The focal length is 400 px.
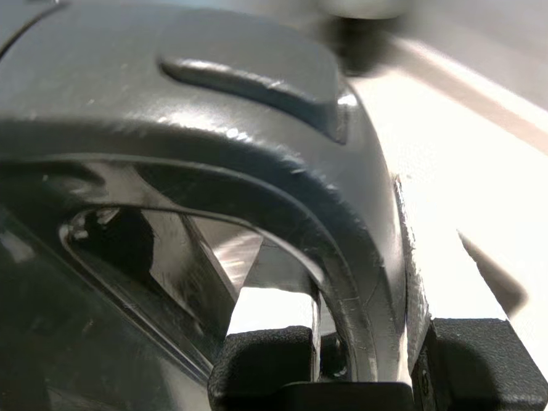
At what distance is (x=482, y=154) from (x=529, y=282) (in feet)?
0.57

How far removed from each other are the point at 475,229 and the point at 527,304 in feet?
0.32

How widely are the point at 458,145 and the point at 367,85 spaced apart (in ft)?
0.56

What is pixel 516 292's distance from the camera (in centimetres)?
36.8

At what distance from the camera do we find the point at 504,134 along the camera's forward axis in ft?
1.47

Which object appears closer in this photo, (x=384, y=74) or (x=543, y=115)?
(x=543, y=115)

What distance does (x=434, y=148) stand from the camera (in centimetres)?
51.4

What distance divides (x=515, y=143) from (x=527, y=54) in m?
0.10

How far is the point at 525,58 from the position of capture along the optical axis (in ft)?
1.26

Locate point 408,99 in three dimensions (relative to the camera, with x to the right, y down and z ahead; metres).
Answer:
(0.187, -0.147, 0.538)

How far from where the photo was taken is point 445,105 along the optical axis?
0.50m

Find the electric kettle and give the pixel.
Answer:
[108, 189]

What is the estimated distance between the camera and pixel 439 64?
47.8cm

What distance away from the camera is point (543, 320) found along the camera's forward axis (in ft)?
1.14

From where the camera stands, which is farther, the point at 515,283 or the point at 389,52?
the point at 389,52

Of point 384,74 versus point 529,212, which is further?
point 384,74

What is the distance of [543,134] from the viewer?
409 mm

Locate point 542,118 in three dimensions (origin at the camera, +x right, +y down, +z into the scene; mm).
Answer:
(289, -94, 400)
